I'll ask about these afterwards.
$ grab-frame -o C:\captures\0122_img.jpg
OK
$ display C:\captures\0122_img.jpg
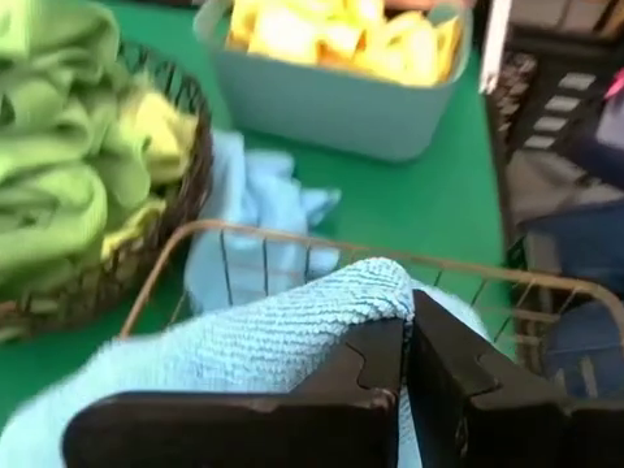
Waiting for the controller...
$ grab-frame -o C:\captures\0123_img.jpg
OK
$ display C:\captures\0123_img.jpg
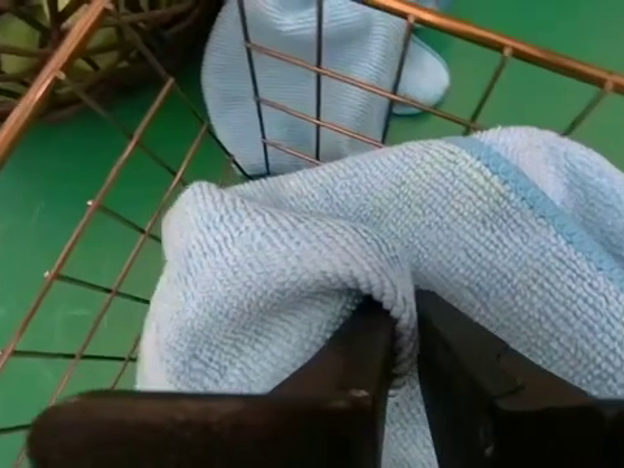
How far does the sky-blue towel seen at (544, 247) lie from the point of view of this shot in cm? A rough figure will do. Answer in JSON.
{"answer_cm": 9}
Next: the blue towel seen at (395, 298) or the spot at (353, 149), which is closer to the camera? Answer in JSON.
{"answer": "blue towel seen at (395, 298)"}
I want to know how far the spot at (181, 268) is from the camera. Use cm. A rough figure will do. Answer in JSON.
{"answer_cm": 10}
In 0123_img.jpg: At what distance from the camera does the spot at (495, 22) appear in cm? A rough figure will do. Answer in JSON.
{"answer_cm": 27}
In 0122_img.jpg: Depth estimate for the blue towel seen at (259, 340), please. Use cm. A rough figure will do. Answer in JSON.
{"answer_cm": 9}
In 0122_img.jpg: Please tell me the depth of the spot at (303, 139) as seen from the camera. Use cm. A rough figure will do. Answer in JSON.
{"answer_cm": 50}
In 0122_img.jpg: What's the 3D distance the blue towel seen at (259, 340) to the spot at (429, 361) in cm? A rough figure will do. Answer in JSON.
{"answer_cm": 4}
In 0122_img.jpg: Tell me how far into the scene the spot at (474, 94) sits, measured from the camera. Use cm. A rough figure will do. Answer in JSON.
{"answer_cm": 61}
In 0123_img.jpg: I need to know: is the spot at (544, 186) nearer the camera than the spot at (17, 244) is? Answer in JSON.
{"answer": true}
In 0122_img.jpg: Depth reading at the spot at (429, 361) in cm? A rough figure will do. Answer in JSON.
{"answer_cm": 7}
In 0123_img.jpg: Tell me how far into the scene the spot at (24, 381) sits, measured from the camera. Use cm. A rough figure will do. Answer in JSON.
{"answer_cm": 23}
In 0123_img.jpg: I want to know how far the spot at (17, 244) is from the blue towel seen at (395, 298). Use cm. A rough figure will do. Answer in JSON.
{"answer_cm": 24}
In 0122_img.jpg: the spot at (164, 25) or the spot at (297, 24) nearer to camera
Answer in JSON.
{"answer": "spot at (297, 24)"}
